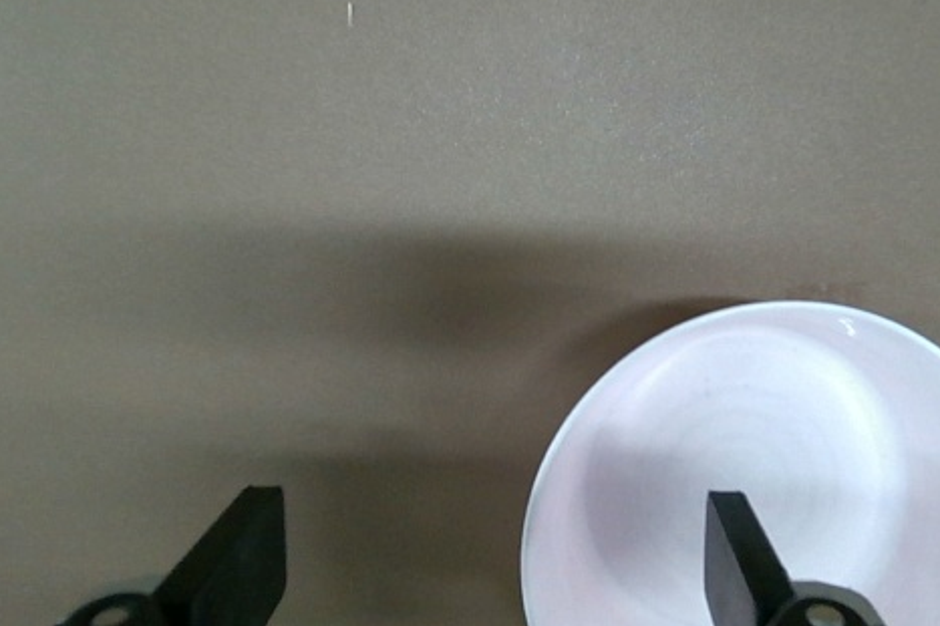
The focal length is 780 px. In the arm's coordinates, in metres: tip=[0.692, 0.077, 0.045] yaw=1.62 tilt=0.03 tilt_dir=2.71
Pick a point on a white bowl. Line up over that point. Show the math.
White bowl: pixel (882, 470)
Where the gripper would land: (506, 429)
Error right in the image ≈ 0.104 m
Error up in the image ≈ -0.012 m
Image right, in the arm's axes = (cos(yaw), sin(yaw)) = (cos(1.62), sin(1.62)) = (-0.049, 0.999)
Image up, in the arm's axes = (-sin(yaw), cos(yaw)) = (-0.999, -0.049)
Move = error right · image right + error up · image up = 0.104 · (-0.049, 0.999) + (-0.012) · (-0.999, -0.049) = (0.007, 0.104) m
Target = tip + move = (0.692, 0.077) + (0.007, 0.104) = (0.699, 0.181) m
Distance to move = √(0.007² + 0.104²) = 0.104 m
Lined up before moving (within 0.02 m)? 0.104 ≥ 0.02, so no
